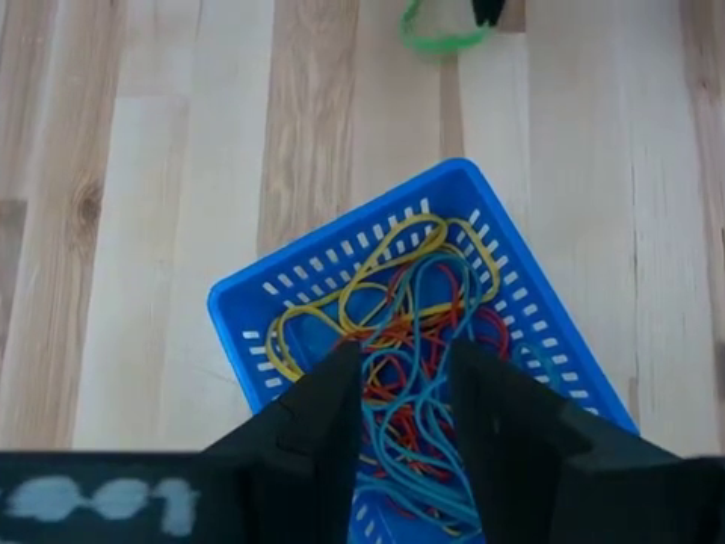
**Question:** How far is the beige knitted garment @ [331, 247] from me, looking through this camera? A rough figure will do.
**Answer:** I can't answer that: there isn't a beige knitted garment in the photo.

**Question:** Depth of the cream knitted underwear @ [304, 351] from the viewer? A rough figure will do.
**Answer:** I don't see any cream knitted underwear in this image.

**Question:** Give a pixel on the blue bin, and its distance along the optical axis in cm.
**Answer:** [274, 296], 21 cm

